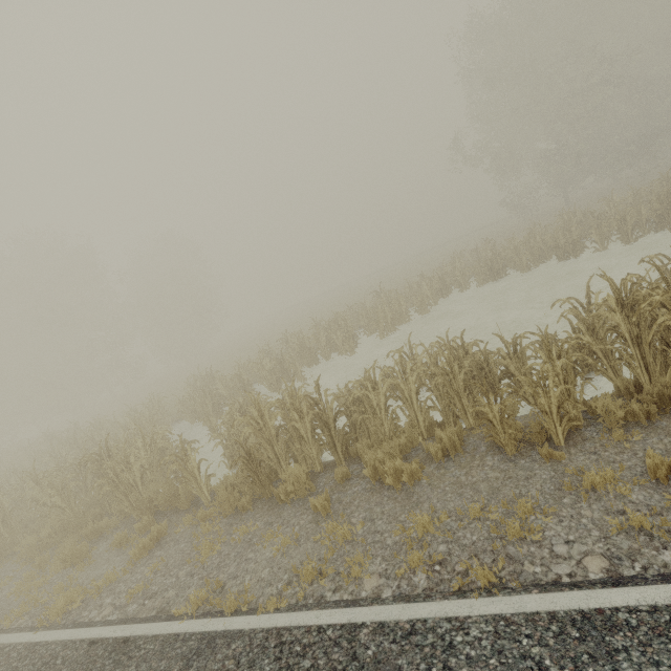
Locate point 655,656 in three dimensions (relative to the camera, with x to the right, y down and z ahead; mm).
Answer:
(2275, 2282, 2383)

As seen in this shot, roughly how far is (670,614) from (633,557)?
63cm

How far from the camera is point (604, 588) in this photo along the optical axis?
2918 millimetres

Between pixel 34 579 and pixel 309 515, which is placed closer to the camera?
pixel 309 515

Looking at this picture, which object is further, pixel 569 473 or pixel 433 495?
pixel 433 495

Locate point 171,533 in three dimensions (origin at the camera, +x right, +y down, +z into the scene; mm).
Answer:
(-3410, 4107, 6973)

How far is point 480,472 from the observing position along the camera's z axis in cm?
499

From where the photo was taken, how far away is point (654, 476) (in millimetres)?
3795

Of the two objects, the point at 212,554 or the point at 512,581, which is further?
the point at 212,554

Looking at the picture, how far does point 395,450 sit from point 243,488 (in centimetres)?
349

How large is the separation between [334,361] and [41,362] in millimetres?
31965

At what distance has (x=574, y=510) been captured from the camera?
12.6ft

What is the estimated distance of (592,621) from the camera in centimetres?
272

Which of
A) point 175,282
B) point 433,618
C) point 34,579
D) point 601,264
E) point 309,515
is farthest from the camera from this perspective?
point 175,282

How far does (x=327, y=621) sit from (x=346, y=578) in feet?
1.64

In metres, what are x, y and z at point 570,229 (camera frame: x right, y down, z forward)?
(10.63, -4.80, 15.15)

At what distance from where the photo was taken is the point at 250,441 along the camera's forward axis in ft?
29.1

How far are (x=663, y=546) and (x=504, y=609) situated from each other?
161cm

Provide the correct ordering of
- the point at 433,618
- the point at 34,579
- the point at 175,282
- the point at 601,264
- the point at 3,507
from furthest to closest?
the point at 175,282, the point at 601,264, the point at 3,507, the point at 34,579, the point at 433,618

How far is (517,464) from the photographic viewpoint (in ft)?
15.8

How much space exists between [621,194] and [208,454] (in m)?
30.4
